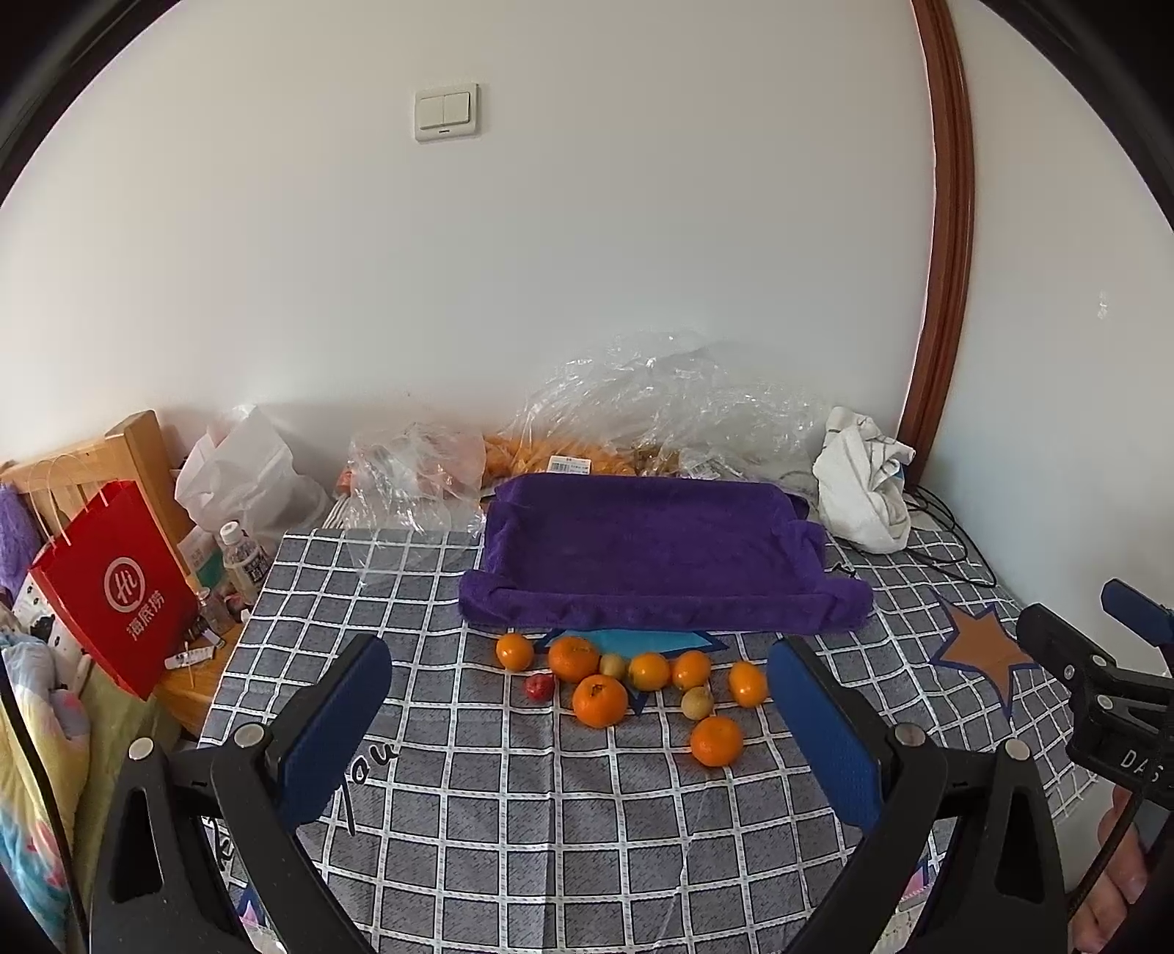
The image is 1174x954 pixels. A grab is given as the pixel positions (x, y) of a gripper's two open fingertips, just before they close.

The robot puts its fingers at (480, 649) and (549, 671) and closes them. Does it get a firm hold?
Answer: No

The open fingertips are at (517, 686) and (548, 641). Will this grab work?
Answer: No

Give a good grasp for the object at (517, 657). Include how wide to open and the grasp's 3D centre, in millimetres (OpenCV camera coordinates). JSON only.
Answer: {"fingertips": [[499, 680], [527, 633]], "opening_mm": 54, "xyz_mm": [-56, 125, 367]}

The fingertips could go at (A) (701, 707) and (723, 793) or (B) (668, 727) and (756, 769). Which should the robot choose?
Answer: B

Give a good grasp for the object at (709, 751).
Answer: [[680, 727], [748, 763]]

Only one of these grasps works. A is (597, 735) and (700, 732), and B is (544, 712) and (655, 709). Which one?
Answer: B

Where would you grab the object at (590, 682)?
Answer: [[566, 707], [632, 704]]

